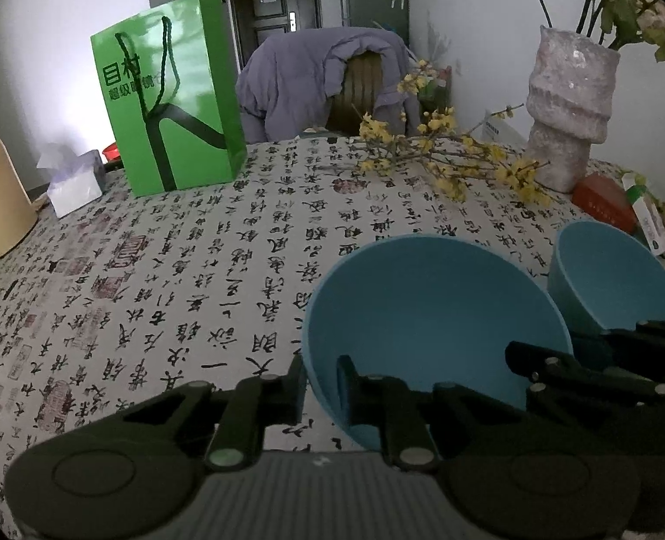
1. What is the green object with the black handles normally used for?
It is normally used for carrying things such as shopping or gifts.
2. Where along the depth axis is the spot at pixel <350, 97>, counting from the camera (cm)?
94.5
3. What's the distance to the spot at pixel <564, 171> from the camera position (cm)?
38.2
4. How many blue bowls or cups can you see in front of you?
Two
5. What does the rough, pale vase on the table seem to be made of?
It seems to be made of ceramic or stone.
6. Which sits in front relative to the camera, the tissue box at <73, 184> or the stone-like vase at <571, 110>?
stone-like vase
